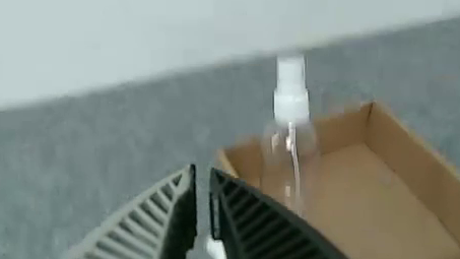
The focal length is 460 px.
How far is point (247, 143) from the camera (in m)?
0.43
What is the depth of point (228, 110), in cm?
57.3
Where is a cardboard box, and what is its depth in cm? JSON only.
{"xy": [392, 203], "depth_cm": 43.9}
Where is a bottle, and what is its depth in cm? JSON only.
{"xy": [290, 147], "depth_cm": 34.6}
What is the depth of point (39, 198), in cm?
47.3
